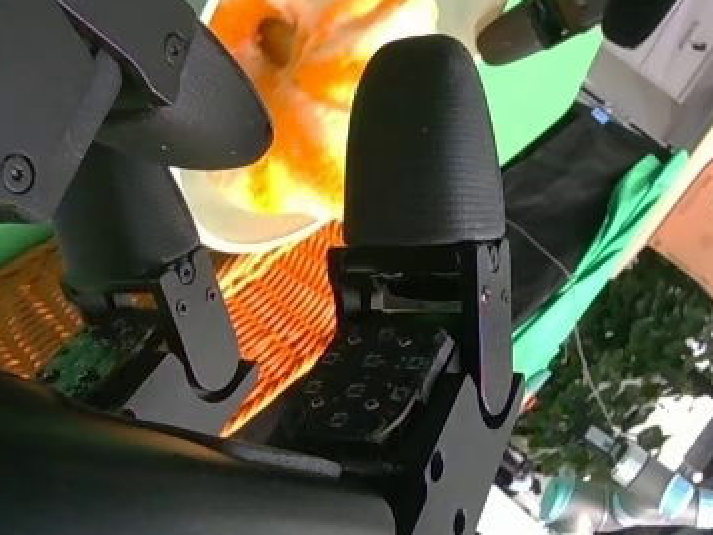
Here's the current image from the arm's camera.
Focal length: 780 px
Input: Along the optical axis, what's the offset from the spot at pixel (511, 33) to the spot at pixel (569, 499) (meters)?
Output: The depth gap between the spot at pixel (511, 33) and the farther spot at pixel (569, 499) is 1.21 m.
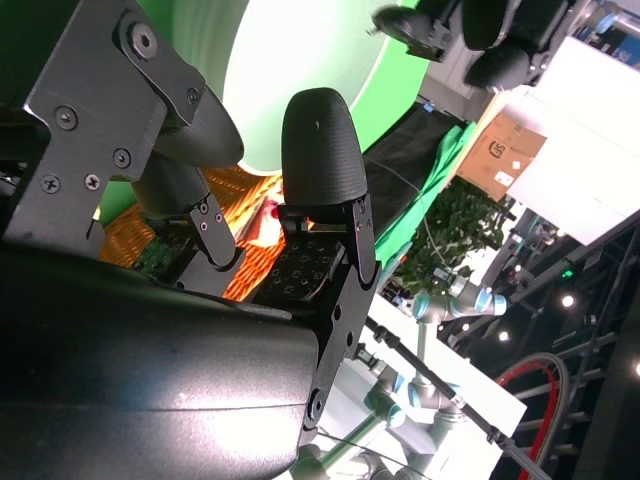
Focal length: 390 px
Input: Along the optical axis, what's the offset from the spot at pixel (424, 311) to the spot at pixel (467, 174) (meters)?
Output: The depth gap between the spot at pixel (424, 311) and the farther spot at pixel (467, 174) is 0.69 m.
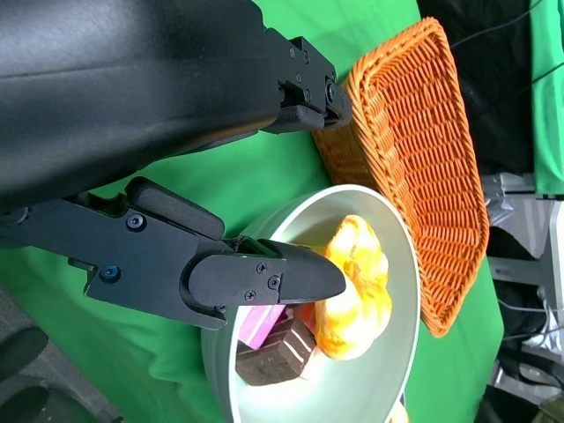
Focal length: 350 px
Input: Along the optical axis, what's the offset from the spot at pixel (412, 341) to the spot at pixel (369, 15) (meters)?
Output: The depth gap between the spot at pixel (412, 341) and the farther spot at pixel (369, 15) is 0.10 m.
